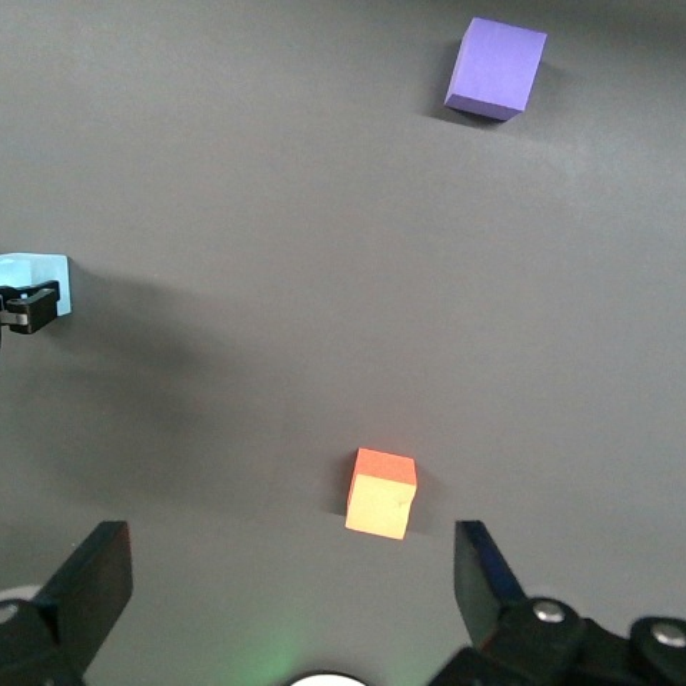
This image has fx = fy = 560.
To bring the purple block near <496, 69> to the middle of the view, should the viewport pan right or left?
right
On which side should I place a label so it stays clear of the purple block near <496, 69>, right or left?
left
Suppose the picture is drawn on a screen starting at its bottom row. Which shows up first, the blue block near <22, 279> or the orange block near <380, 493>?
the orange block
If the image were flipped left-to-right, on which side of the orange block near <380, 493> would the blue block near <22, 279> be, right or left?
right
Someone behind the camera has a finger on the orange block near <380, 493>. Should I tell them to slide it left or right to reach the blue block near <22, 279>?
left
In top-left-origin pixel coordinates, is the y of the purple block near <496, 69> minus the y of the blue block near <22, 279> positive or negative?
negative
